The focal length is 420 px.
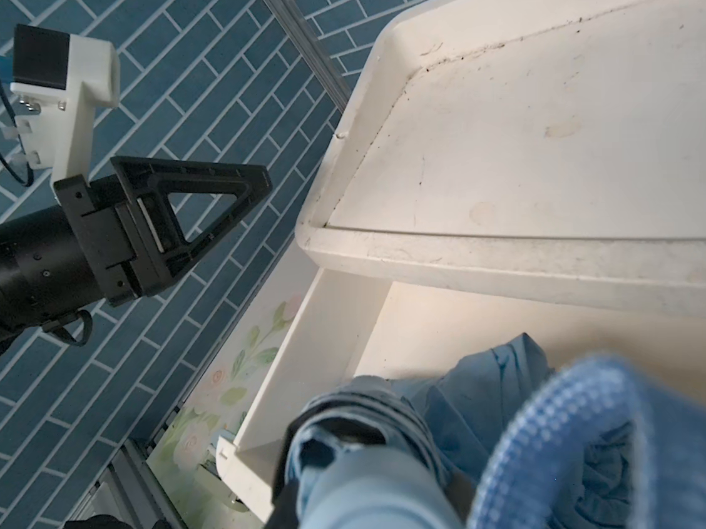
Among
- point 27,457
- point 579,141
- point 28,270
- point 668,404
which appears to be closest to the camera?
point 668,404

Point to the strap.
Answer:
(597,392)

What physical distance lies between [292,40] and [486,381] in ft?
2.650

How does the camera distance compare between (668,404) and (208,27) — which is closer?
(668,404)

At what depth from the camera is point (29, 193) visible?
58.3 centimetres

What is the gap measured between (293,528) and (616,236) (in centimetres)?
15.8

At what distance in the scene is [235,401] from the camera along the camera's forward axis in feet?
2.052

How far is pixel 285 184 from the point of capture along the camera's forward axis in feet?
2.816

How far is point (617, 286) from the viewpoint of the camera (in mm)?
150

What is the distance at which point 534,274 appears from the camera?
0.168 metres

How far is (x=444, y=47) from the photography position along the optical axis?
32.1cm

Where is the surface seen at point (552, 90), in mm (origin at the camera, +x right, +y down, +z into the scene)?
(115, -94, 237)

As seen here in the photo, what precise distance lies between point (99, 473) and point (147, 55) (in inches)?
24.44

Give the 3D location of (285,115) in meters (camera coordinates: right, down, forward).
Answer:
(-0.133, -0.278, 0.838)

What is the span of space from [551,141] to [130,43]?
66.4 centimetres

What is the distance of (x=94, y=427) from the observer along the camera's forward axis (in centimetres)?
68.4

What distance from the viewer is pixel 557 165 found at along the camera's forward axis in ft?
0.665

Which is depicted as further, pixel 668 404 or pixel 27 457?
pixel 27 457
